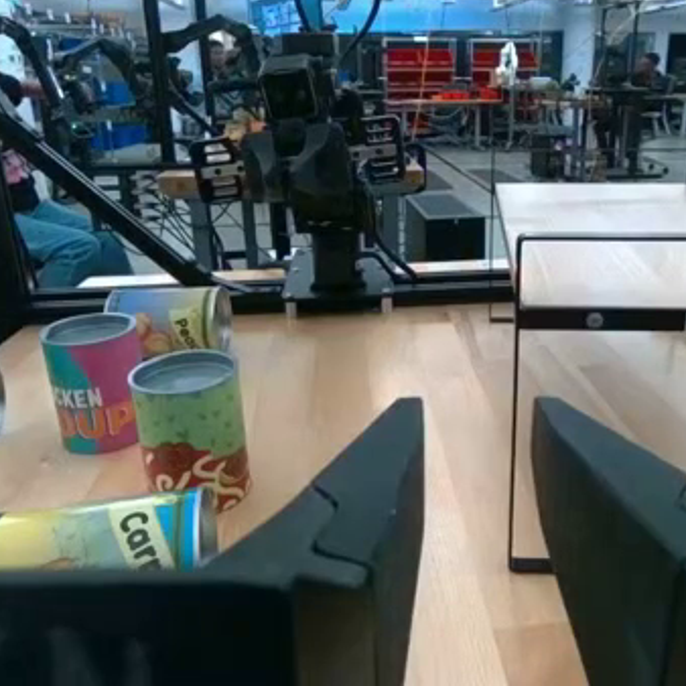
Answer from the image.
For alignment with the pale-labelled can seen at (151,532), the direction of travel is left.
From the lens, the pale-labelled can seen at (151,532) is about 11.3 inches away.
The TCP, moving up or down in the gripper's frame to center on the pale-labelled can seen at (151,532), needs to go 5.2 inches down.
